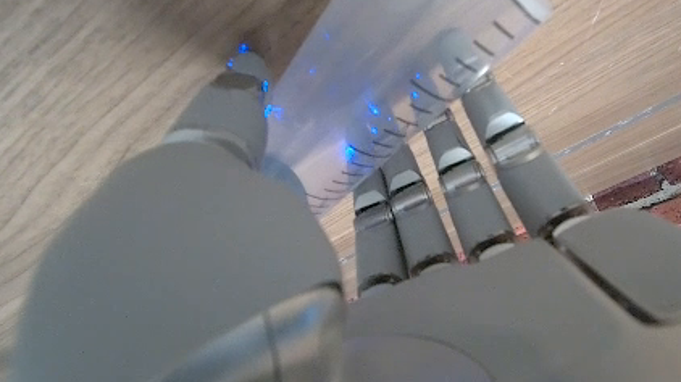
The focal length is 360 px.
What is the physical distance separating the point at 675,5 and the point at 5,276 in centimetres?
41.2

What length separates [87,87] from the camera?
0.451 feet

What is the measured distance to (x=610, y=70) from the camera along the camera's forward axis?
20.9 cm

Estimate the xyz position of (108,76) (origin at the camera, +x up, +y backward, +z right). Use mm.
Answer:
(37, -135, -78)

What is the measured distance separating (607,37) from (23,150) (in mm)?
278

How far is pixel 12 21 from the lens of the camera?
0.112 meters

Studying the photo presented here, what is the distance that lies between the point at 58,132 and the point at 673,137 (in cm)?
54.2

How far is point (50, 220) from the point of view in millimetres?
205

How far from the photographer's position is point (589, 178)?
0.423 metres

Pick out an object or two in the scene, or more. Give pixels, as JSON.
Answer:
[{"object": "graduated barrel", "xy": [394, 47]}]

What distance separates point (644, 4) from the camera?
6.38 inches

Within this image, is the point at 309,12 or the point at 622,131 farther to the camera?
the point at 622,131

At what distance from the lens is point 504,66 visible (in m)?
0.180

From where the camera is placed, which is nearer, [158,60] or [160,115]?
[158,60]

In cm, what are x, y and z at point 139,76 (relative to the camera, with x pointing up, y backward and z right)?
(3.8, -13.7, -7.0)

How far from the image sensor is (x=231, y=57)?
0.138 metres

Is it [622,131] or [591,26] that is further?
[622,131]

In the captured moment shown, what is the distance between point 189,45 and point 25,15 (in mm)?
40
